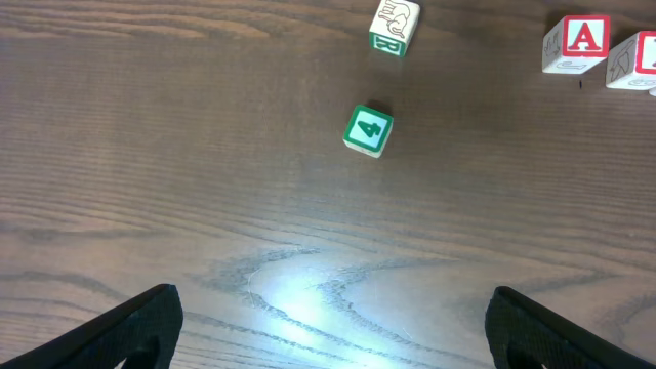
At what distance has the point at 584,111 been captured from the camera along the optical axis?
0.255 meters

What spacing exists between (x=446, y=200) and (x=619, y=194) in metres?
0.127

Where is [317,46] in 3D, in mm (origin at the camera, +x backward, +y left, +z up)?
(-288, 12, 120)

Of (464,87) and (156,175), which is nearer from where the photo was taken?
(464,87)

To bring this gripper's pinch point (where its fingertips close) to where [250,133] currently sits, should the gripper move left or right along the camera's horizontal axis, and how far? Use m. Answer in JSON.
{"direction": "left", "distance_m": 0.070}

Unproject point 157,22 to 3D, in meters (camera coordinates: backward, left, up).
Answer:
(-0.311, 0.164, 0.154)

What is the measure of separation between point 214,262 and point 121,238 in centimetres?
9.5

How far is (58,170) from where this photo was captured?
0.320 m

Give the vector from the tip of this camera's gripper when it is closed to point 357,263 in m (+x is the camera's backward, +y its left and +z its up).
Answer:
(-0.180, -0.023, -0.031)

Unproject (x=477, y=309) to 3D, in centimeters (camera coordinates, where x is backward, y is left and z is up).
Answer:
(-26.1, -11.5, -9.8)

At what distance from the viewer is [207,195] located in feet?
0.975

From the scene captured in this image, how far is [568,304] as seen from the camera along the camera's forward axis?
252 mm

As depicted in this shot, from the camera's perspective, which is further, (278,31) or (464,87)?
(278,31)

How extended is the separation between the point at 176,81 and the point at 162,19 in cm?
6.2

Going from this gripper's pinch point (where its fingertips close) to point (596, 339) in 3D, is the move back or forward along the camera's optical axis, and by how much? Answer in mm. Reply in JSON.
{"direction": "back", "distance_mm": 31}

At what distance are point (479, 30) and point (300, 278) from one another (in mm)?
252

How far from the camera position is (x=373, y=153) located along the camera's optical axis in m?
0.256

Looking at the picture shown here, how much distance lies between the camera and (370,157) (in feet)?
0.911

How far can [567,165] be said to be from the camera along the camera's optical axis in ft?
0.839

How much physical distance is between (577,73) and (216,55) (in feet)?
0.980

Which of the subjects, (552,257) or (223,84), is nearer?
(552,257)

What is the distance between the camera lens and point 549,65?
0.818 ft

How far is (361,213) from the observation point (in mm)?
277

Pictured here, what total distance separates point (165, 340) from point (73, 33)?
368 mm

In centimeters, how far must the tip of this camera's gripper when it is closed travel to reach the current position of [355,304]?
19.2
